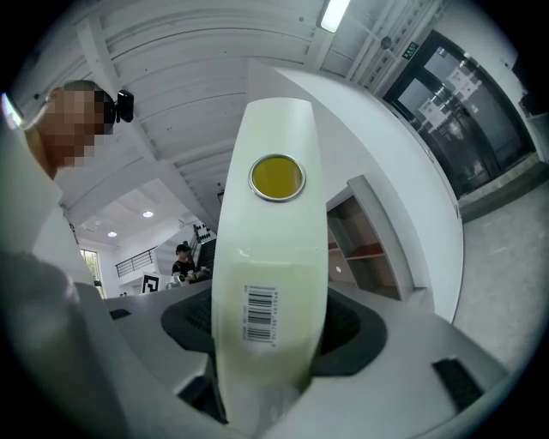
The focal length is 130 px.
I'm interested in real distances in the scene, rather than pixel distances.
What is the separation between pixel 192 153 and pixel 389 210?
2.05m

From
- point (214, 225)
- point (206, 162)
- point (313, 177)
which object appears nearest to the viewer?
point (313, 177)

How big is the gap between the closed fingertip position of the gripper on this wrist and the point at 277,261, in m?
0.04

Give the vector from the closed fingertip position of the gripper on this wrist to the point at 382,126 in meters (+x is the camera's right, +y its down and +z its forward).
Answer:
(0.424, -0.405, 0.248)

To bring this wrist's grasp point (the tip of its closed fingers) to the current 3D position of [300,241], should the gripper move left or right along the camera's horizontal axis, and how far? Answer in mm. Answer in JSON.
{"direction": "right", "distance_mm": 24}

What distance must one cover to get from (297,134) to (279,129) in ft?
0.06

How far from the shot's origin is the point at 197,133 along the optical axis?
1404mm

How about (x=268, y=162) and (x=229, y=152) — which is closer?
(x=268, y=162)

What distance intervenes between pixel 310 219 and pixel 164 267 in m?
4.24

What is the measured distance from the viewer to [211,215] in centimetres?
384.0

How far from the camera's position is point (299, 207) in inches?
3.55

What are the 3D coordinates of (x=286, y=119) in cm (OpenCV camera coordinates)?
(1.1, -9.3, 10.6)

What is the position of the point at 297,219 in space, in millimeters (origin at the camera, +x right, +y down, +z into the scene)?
(15, 2, 88)

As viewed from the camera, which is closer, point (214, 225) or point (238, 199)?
point (238, 199)

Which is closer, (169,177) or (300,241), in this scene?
(300,241)

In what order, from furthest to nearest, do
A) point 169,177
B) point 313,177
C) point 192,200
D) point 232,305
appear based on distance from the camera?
point 192,200 → point 169,177 → point 313,177 → point 232,305

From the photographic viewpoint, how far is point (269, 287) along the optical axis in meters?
0.08

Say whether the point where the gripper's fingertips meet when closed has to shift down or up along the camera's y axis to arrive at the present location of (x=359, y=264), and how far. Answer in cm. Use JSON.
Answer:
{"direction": "down", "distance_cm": 22.4}

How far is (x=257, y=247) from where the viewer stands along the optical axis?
0.275 ft

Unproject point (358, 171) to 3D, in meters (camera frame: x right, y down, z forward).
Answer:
(0.399, -0.220, 0.540)

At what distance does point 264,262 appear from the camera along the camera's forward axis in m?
0.08

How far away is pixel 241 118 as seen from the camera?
4.944ft

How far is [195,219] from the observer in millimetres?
6842

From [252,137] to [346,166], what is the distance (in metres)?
0.64

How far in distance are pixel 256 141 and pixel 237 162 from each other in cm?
2.5

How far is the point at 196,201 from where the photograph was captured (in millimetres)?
2624
